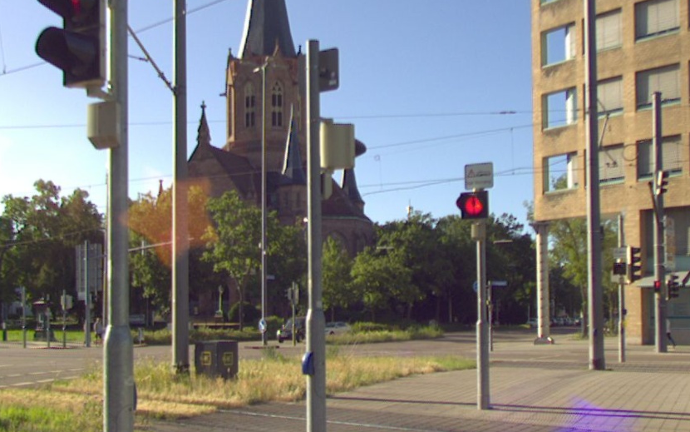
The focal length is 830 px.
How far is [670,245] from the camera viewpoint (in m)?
38.9

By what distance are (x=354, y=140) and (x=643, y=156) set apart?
132 feet

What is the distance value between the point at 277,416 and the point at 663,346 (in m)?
31.3

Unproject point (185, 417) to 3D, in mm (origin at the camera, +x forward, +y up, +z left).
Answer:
(10814, -2612, 2140)

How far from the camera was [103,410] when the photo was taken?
11.5 meters

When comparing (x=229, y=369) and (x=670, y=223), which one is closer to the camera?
(x=229, y=369)

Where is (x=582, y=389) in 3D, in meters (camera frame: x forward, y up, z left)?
(14.24, -2.87, -4.00)

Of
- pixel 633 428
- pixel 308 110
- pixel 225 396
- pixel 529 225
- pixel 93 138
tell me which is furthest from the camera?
pixel 529 225

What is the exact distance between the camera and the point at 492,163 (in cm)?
1171

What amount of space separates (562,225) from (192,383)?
4718cm

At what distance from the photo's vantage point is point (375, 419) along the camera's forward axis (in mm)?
10767

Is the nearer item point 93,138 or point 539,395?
point 93,138

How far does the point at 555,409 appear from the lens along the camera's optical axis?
11511 millimetres

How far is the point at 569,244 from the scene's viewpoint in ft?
194

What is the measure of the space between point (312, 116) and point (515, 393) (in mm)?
8353

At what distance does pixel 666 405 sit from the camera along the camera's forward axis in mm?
11864

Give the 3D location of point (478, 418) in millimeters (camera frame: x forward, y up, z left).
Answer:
(10637, -2522, -1700)

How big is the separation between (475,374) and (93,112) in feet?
49.4

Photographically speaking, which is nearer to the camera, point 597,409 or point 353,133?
point 353,133

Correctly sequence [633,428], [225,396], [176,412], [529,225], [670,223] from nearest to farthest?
[633,428] → [176,412] → [225,396] → [670,223] → [529,225]

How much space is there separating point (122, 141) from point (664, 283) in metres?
37.8

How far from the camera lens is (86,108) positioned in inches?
169

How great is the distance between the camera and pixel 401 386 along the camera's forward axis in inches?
591
